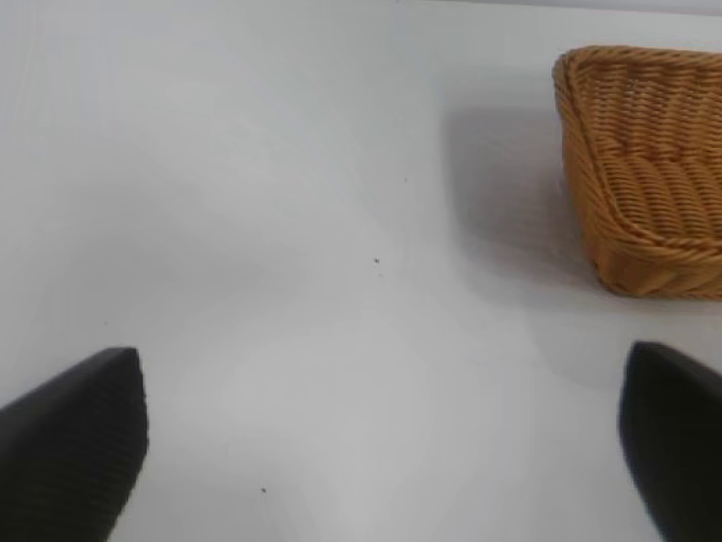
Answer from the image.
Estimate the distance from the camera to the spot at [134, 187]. 49.8 cm
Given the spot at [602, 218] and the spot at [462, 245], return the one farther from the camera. the spot at [462, 245]
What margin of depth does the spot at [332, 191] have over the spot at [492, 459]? 12.4 cm
